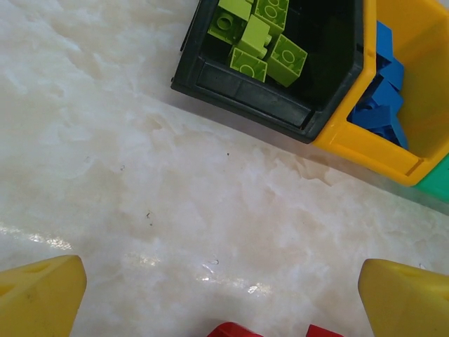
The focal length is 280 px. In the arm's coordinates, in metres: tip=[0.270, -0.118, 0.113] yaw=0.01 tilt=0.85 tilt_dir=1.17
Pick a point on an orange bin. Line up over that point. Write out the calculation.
Orange bin: pixel (418, 22)
Spot straight below the gripper: (157, 264)
Gap right in the image ≈ 0.237 m
Gap up in the image ≈ 0.240 m
Image right, in the arm's axes = (cos(yaw), sin(yaw)) = (cos(0.01), sin(0.01)) = (1.000, 0.010)
Image up, in the arm's axes = (-sin(yaw), cos(yaw)) = (-0.010, 1.000)
Move = gap right · image right + gap up · image up = 0.237 · (1.000, 0.010) + 0.240 · (-0.010, 1.000) = (0.235, 0.242) m
New position = tip + move = (0.270, -0.118) + (0.235, 0.242) = (0.505, 0.124) m
Length of the move = √(0.235² + 0.242²) = 0.337 m
Lined up already (within 0.02 m)? 0.337 ≥ 0.02, so no
